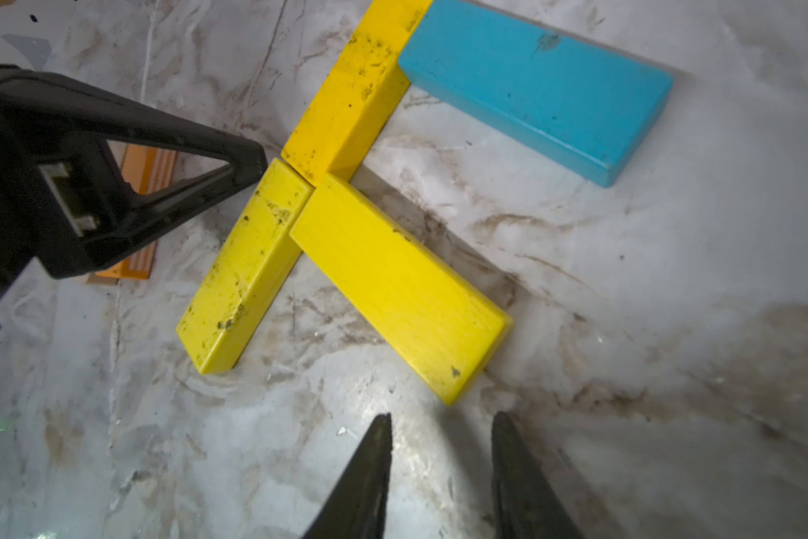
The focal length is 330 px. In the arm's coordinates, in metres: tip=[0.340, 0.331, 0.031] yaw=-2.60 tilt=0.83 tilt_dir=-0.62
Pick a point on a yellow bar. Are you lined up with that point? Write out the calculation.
Yellow bar: pixel (430, 313)
Where the gripper would land if lowered vertically: (459, 423)
Offset right in the picture ≈ -0.003 m
Offset up in the picture ≈ 0.032 m
Picture right, in the arm's axes = (cos(yaw), sin(yaw)) = (cos(-2.60), sin(-2.60)) = (-0.857, -0.516)
Picture up, in the arm's axes = (-sin(yaw), cos(yaw)) = (0.516, -0.857)
Move = offset right × picture right + offset up × picture up = -0.003 × (-0.857, -0.516) + 0.032 × (0.516, -0.857) = (0.019, -0.026) m
Target = tip + move = (0.340, 0.331) + (0.019, -0.026) = (0.359, 0.305) m
Length of the move = √(0.019² + (-0.026)²) = 0.032 m
Lined up (within 0.02 m)? 0.032 ≥ 0.02, so no
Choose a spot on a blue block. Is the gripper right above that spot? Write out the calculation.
Blue block: pixel (566, 95)
Where the gripper would land if lowered vertically: (459, 423)
Offset right in the picture ≈ 0.042 m
Offset up in the picture ≈ 0.090 m
Picture right, in the arm's axes = (cos(yaw), sin(yaw)) = (cos(-2.60), sin(-2.60)) = (-0.857, -0.516)
Picture up, in the arm's axes = (-sin(yaw), cos(yaw)) = (0.516, -0.857)
Move = offset right × picture right + offset up × picture up = 0.042 × (-0.857, -0.516) + 0.090 × (0.516, -0.857) = (0.010, -0.099) m
Target = tip + move = (0.340, 0.331) + (0.010, -0.099) = (0.350, 0.232) m
Length of the move = √(0.010² + (-0.099)²) = 0.100 m
Lined up (within 0.02 m)? 0.100 ≥ 0.02, so no
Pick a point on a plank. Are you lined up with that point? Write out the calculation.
Plank: pixel (259, 253)
Where the gripper would land if lowered vertically: (459, 423)
Offset right in the picture ≈ -0.082 m
Offset up in the picture ≈ 0.058 m
Picture right, in the arm's axes = (cos(yaw), sin(yaw)) = (cos(-2.60), sin(-2.60)) = (-0.857, -0.516)
Picture up, in the arm's axes = (-sin(yaw), cos(yaw)) = (0.516, -0.857)
Move = offset right × picture right + offset up × picture up = -0.082 × (-0.857, -0.516) + 0.058 × (0.516, -0.857) = (0.100, -0.007) m
Target = tip + move = (0.340, 0.331) + (0.100, -0.007) = (0.440, 0.324) m
Length of the move = √(0.100² + (-0.007)²) = 0.100 m
Lined up (within 0.02 m)? 0.100 ≥ 0.02, so no
